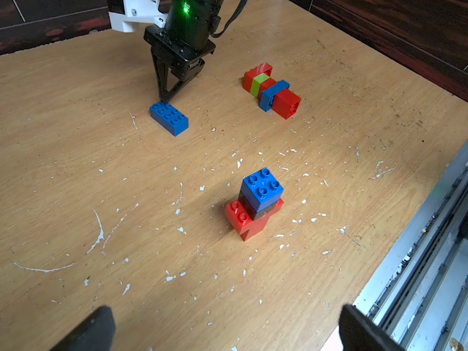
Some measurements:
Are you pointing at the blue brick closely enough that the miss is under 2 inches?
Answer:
No
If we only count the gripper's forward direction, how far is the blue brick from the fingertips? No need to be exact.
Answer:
13 inches
